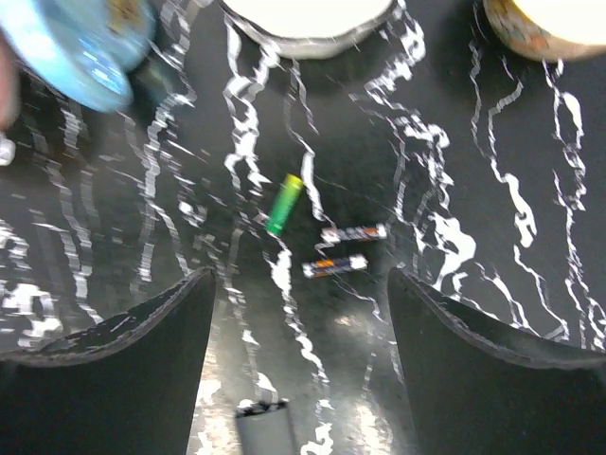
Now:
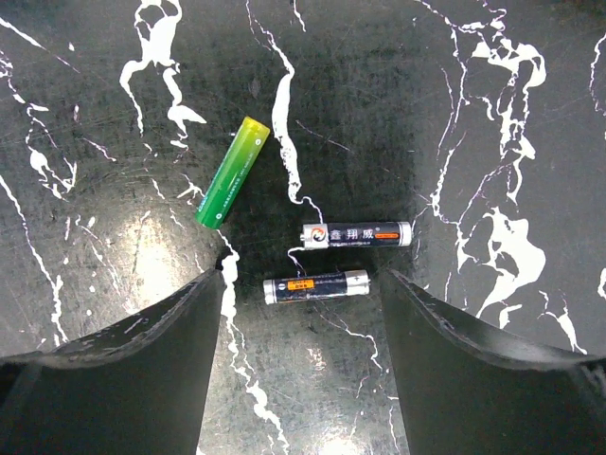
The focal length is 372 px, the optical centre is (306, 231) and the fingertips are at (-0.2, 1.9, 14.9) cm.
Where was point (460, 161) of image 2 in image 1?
[409, 189]
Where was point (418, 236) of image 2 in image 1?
[390, 232]
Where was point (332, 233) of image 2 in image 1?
[340, 232]
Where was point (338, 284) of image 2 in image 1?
[346, 262]
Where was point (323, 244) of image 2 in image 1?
[334, 238]
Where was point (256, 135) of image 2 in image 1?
[296, 184]
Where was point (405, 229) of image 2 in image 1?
[381, 226]
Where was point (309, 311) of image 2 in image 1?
[332, 283]
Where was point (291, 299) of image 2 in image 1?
[320, 273]
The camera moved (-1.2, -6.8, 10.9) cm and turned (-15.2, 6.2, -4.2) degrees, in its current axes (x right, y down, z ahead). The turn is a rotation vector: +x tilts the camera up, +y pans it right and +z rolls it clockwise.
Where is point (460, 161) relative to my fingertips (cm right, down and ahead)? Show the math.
In image 1: (409, 189)
Lens distortion: small
Without the rotation = (409, 189) rotated by (15.2, -6.2, 4.2) degrees = (378, 93)
Parallax in x = 378 − 460 = -82 px
Pixels from centre = 378 − 306 = 72 px
Depth = (focal length × move right − pixels from centre × move ahead) / parallax = (372 × (-1.2) − 72 × 10.9) / (-82) = (-446.4 − 784.8) / (-82) = -1231.2 / (-82) = 15.0 cm
Right of the camera = (x − centre x) × depth / focal length = (460 − 306) × 15.0 / 372 = 6.2 cm
Down from the camera = (y − centre y) × depth / focal length = (161 − 231) × 15.0 / 372 = -2.8 cm
Offset = (right, down, depth) − fingertips = (6.2, -2.8, 15.0) − (-0.2, 1.9, 14.9) = (6.4, -4.7, 0.1) cm
Between the fingers? no
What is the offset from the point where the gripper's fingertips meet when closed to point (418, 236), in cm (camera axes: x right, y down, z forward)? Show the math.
In image 1: (390, 232)
Lens distortion: small
Without the rotation = (390, 232) rotated by (15.2, -6.2, 4.2) degrees = (354, 137)
Parallax in y = 137 − 236 = -99 px
Pixels from centre = 137 − 231 = -94 px
Depth = (focal length × move down − pixels from centre × move ahead) / parallax = (372 × (-6.8) − (-94) × 10.9) / (-99) = (-2529.6 − (-1024.6)) / (-99) = -1505 / (-99) = 15.2 cm
Right of the camera = (x − centre x) × depth / focal length = (418 − 306) × 15.2 / 372 = 4.6 cm
Down from the camera = (y − centre y) × depth / focal length = (236 − 231) × 15.2 / 372 = 0.2 cm
Offset = (right, down, depth) − fingertips = (4.6, 0.2, 15.2) − (-0.2, 1.9, 14.9) = (4.8, -1.7, 0.3) cm
Between the fingers? no
